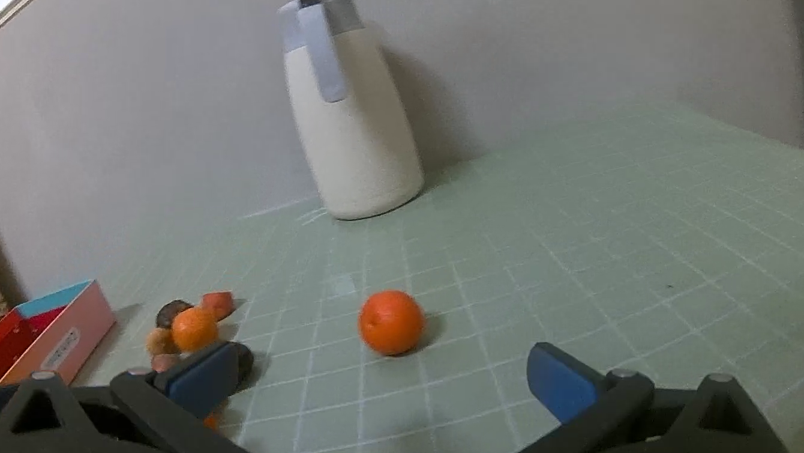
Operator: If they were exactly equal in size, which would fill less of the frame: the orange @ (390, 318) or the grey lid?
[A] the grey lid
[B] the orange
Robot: A
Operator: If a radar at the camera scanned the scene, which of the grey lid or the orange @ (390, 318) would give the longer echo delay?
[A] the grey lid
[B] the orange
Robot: A
